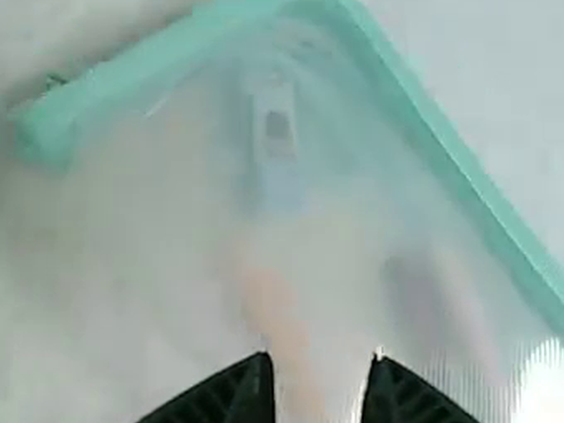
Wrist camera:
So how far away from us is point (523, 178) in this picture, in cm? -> 30.9 cm
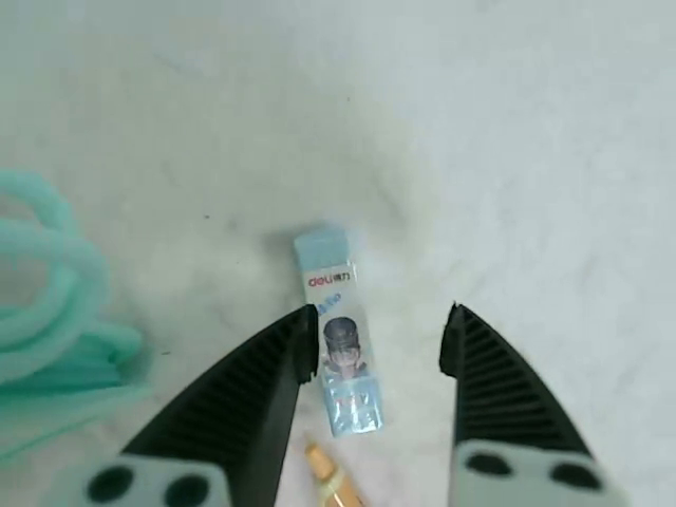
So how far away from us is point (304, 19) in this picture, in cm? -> 14.7 cm
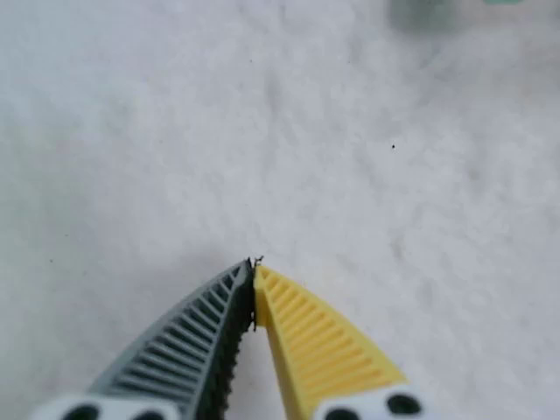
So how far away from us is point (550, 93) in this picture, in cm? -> 14.0 cm
